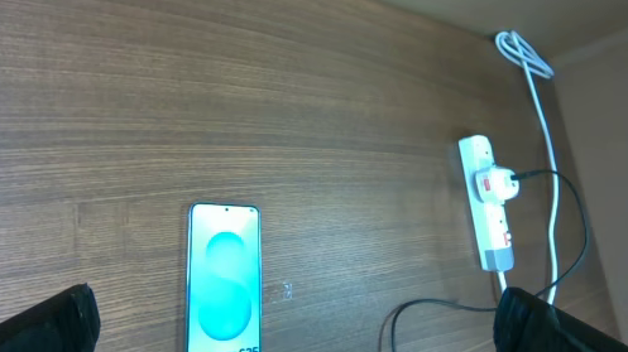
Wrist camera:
From this vantage point, how far off is point x=452, y=162?
62.7 centimeters.
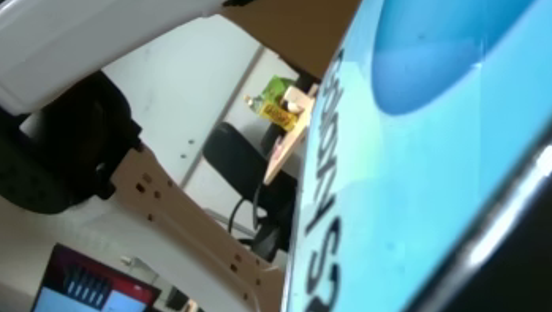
From this vantage point, how far off is point x=271, y=304?
45.0 centimeters.
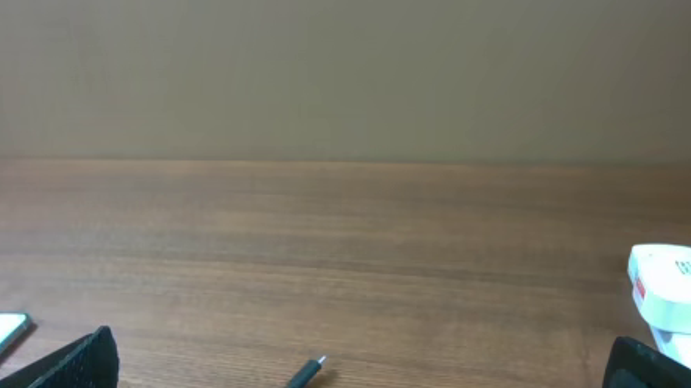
From this vantage point, how far off is point x=368, y=7?
56.1 centimeters.
